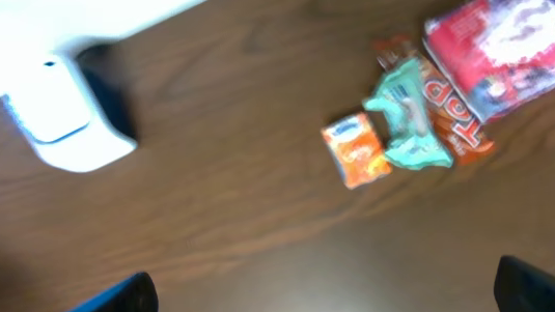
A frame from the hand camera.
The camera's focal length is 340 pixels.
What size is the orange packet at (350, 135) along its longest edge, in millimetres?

around 77 mm

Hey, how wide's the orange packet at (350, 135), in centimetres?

5.4 cm, roughly.

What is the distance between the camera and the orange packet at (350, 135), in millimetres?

It's about 375 mm away.

